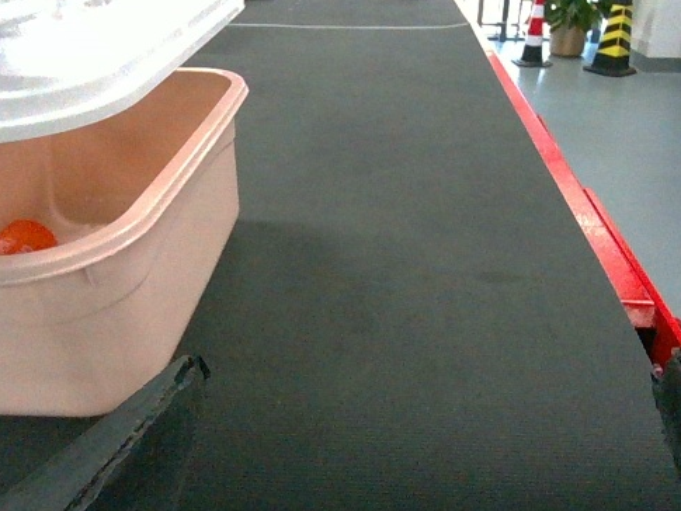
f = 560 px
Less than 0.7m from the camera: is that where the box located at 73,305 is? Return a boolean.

True

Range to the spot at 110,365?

0.342m.

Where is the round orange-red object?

It is inside the pinkish-beige bin.

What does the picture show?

A gripper's view of a dark work surface with a pinkish-beige bin on the left, a red edge on the right, and striped cones in the background.

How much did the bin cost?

Can't tell from a photo.

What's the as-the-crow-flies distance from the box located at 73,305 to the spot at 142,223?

0.054m.

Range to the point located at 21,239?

0.487m.

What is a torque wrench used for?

It tightens bolts or nuts to a set torque.

